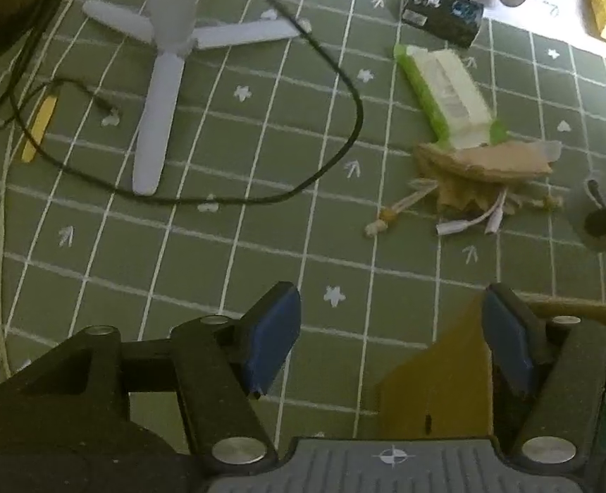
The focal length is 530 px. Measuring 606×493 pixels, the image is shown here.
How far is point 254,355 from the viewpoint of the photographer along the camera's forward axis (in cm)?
10.0

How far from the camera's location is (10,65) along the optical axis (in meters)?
0.391

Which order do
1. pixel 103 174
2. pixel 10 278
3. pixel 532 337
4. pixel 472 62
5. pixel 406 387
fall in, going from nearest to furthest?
1. pixel 532 337
2. pixel 406 387
3. pixel 10 278
4. pixel 103 174
5. pixel 472 62

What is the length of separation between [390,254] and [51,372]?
0.303 m

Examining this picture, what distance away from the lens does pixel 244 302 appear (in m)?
0.346

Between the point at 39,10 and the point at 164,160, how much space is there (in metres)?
0.212

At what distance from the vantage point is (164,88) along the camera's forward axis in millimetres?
376

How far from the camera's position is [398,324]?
13.78 inches

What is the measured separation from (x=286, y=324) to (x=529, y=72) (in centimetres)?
44.4

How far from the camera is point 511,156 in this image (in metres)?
0.392

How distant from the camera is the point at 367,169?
0.393 metres

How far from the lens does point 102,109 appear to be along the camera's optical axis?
38.8 centimetres

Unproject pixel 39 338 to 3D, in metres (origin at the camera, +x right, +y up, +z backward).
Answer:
(-0.179, -0.066, -0.319)

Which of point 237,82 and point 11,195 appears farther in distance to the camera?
point 237,82

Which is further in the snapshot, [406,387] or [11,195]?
[11,195]

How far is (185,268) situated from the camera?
35.0 cm

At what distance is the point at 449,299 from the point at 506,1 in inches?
12.12

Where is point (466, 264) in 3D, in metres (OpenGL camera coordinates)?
(0.119, -0.014, -0.372)

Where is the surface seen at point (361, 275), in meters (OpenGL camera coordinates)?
(0.040, -0.020, -0.361)

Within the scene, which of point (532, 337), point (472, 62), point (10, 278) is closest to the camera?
point (532, 337)

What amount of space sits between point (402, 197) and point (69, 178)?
0.253 metres

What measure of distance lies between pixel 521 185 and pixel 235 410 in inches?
15.11

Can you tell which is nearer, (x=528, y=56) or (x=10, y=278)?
(x=10, y=278)
